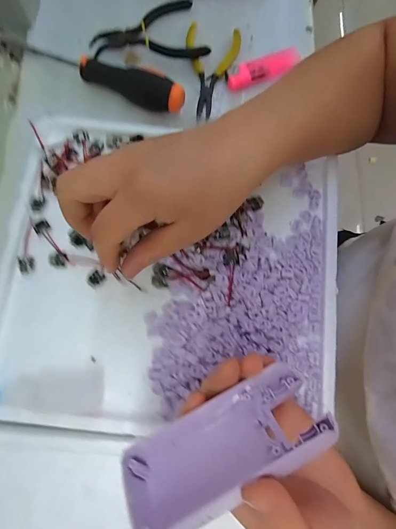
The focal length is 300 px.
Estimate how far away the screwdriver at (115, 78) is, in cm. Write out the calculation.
Edge pixels: (27, 46), (172, 113)
True size across the view ~ 15.3 cm
Size in pixels = sqrt((172 - 27)**2 + (113 - 46)**2) = 160 px
Depth = focal length * true size / size in pixels = 300 * 15.3 / 160 = 28.7 cm
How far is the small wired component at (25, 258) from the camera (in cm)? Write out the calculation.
Edge pixels: (28, 220), (28, 273)
True size across the view ~ 4.4 cm
Size in pixels = 273 - 220 = 53 px
Depth = focal length * true size / size in pixels = 300 * 4.4 / 53 = 24.9 cm
